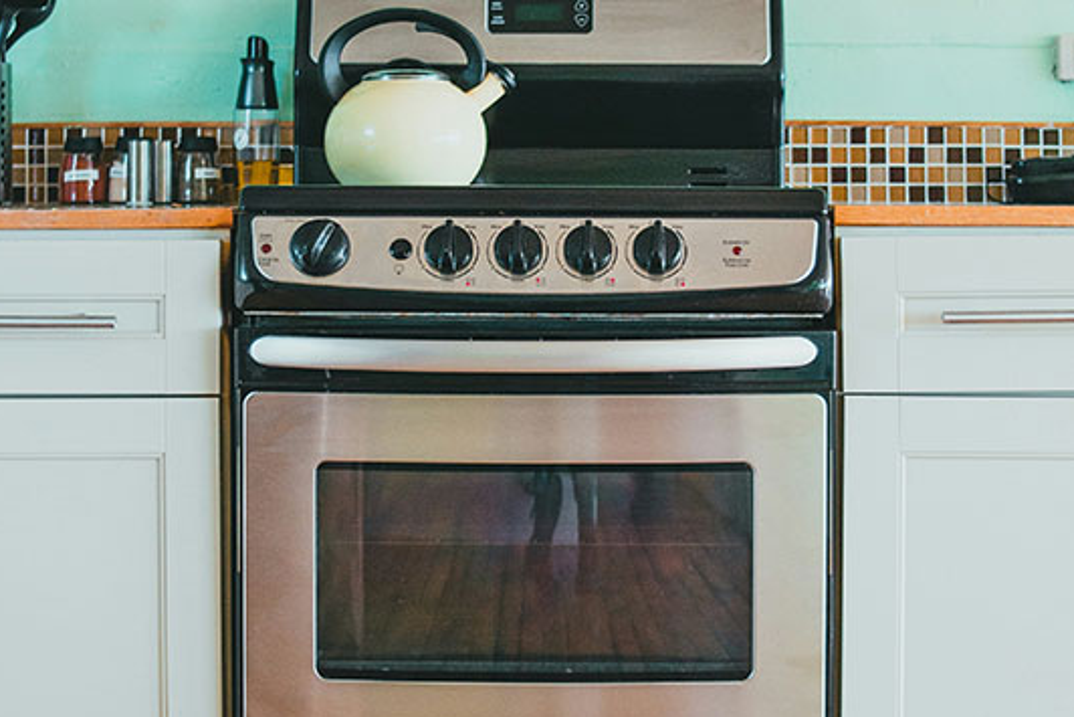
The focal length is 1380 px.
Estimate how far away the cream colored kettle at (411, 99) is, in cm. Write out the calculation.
Endpoints: (319, 82), (514, 82)
Physical size ~ 22.2 cm
Size in pixels = 514 - 319 = 195 px
Distance = focal length * physical size / size in pixels = 1380 * 22.2 / 195 = 157.1 cm
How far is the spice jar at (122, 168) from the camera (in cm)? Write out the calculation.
Endpoints: (128, 127), (116, 205)
Physical size ~ 11.3 cm
Size in pixels = sqrt((128 - 116)**2 + (205 - 127)**2) = 79 px
Distance = focal length * physical size / size in pixels = 1380 * 11.3 / 79 = 197.4 cm
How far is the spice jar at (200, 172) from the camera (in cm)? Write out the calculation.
Endpoints: (196, 131), (198, 205)
Physical size ~ 10.5 cm
Size in pixels = sqrt((198 - 196)**2 + (205 - 131)**2) = 74 px
Distance = focal length * physical size / size in pixels = 1380 * 10.5 / 74 = 195.8 cm
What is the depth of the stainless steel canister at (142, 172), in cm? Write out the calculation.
Endpoints: (140, 137), (141, 208)
Physical size ~ 10.2 cm
Size in pixels = sqrt((141 - 140)**2 + (208 - 137)**2) = 71 px
Distance = focal length * physical size / size in pixels = 1380 * 10.2 / 71 = 198.3 cm
